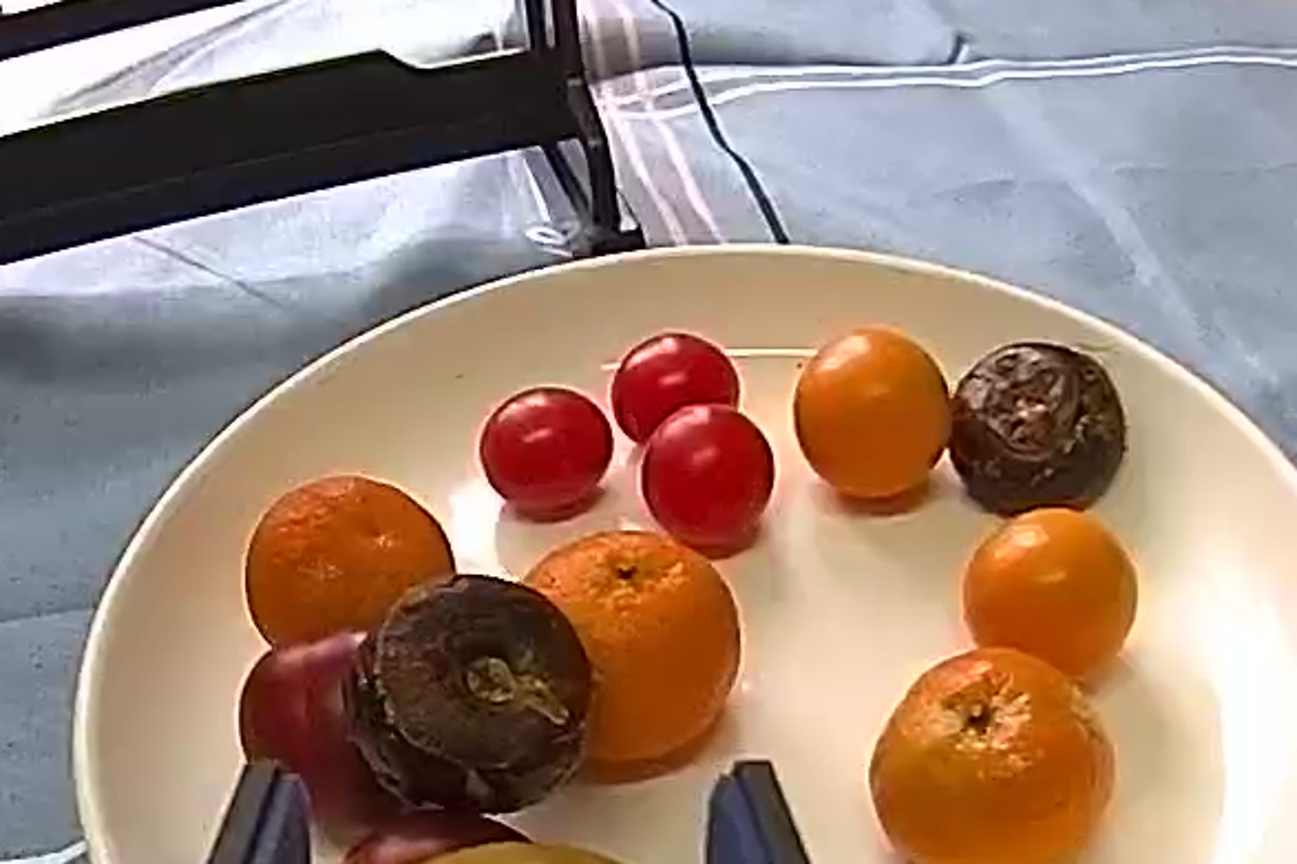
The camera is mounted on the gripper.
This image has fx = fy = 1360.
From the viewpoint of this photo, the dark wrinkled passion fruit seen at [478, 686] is 8.6 in away.
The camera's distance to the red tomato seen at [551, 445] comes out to 12.2 in.
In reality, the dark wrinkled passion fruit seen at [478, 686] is 1.5 in wide.
